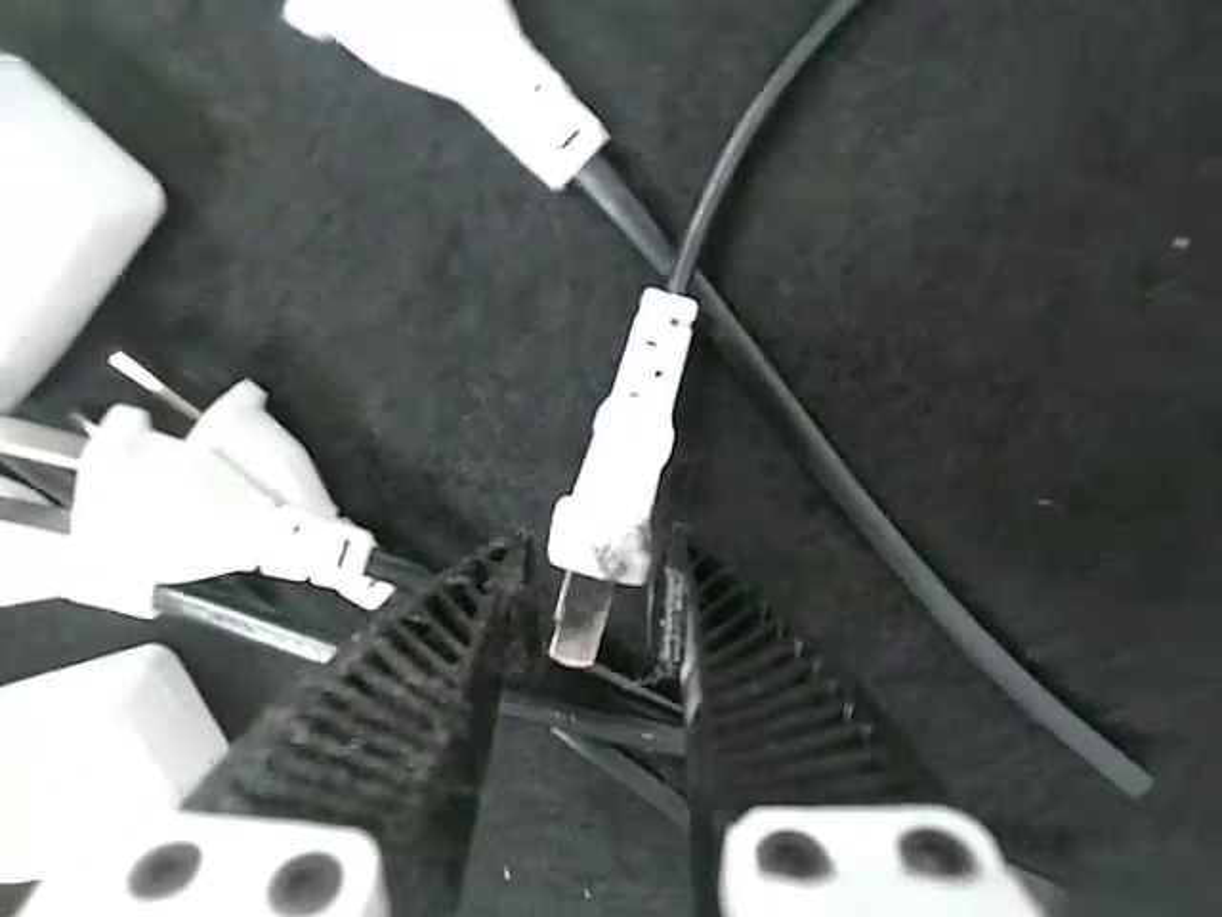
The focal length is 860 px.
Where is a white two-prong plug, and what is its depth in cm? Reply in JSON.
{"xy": [600, 543], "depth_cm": 11.8}
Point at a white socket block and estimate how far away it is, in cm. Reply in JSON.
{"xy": [83, 205], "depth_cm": 11.1}
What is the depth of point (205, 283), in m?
0.131
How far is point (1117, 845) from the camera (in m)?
0.149
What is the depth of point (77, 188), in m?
0.111
